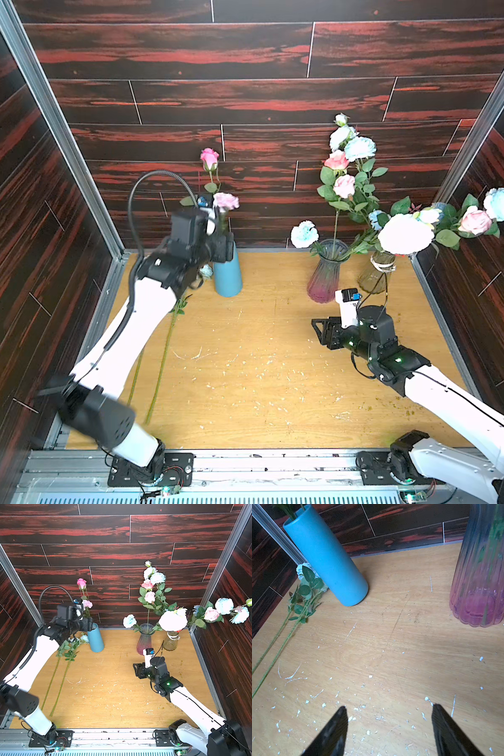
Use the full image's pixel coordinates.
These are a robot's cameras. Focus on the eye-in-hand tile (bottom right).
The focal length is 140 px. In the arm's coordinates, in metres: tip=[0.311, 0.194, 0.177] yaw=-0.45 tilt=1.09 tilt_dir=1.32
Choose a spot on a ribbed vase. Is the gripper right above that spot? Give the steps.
Ribbed vase: at (486, 571)
Going straight down, the gripper lands at: (424, 726)
Error right in the picture ≈ 0.123 m
Error up in the picture ≈ 0.162 m
Picture right, in the arm's axes = (cos(yaw), sin(yaw)) = (cos(-0.45), sin(-0.45)) = (0.900, -0.435)
Picture up, in the arm's axes = (-sin(yaw), cos(yaw)) = (0.435, 0.900)
Move = error right × picture right + error up × picture up = 0.123 × (0.900, -0.435) + 0.162 × (0.435, 0.900) = (0.181, 0.092) m
Target = tip + move = (0.311, 0.194) + (0.181, 0.092) = (0.492, 0.286) m
Length of the move = √(0.181² + 0.092²) = 0.203 m
Lined up (within 0.02 m)? 0.203 ≥ 0.02, so no
